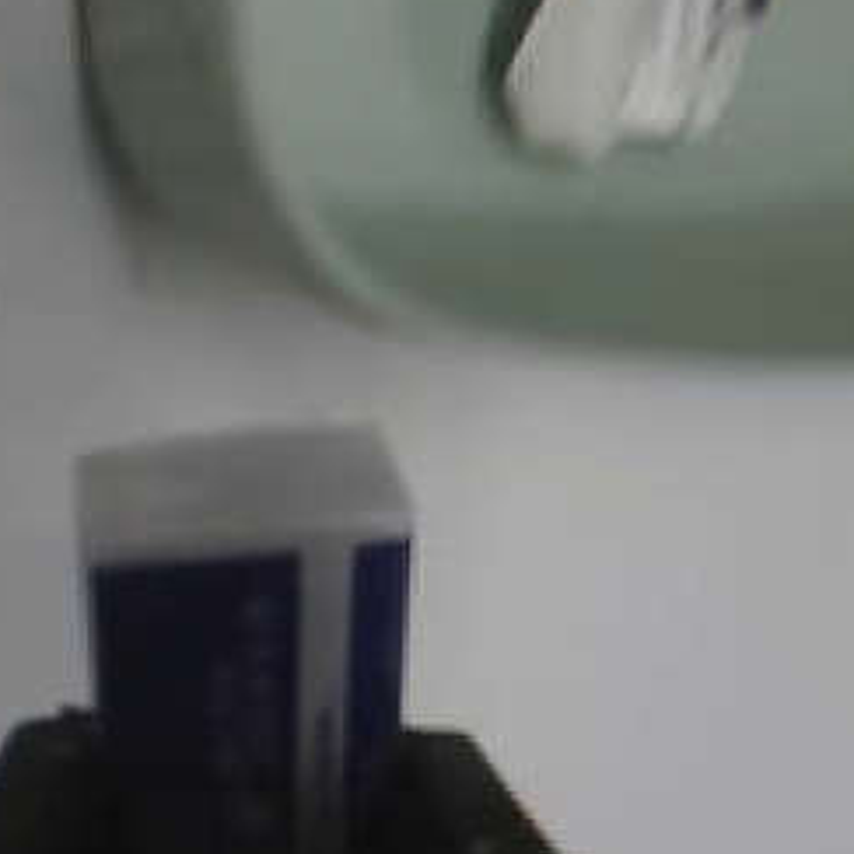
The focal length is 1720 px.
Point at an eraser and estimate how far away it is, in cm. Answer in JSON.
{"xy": [239, 670], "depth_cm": 10.5}
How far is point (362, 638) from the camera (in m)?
0.106
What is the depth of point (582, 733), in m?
0.298
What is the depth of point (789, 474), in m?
0.306
